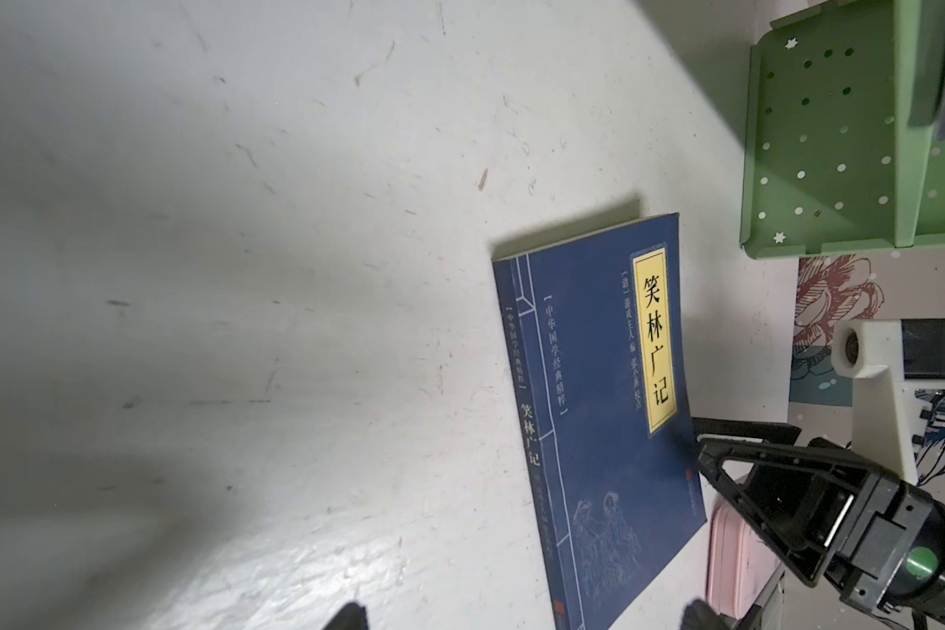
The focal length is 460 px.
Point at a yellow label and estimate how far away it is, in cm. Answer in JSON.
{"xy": [648, 264], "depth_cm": 23.7}
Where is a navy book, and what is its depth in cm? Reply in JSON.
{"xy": [589, 298], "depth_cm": 20.3}
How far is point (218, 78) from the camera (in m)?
0.10
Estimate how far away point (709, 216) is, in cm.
35.8
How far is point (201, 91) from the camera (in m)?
0.10
